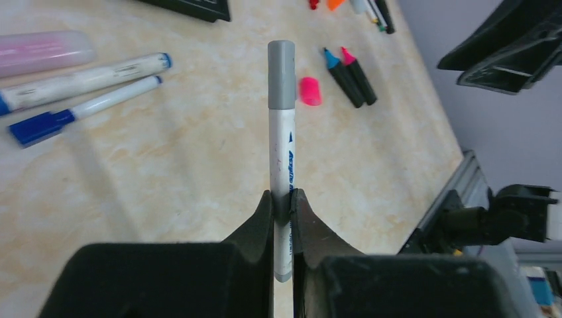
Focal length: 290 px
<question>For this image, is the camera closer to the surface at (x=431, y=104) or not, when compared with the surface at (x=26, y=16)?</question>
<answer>No</answer>
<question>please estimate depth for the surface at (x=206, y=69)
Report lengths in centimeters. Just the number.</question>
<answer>27.6</answer>
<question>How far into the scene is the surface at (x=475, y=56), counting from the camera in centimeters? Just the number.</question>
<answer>32.4</answer>
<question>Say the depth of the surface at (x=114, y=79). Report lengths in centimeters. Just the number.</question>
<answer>20.8</answer>
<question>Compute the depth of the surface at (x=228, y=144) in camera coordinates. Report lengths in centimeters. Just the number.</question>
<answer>27.2</answer>
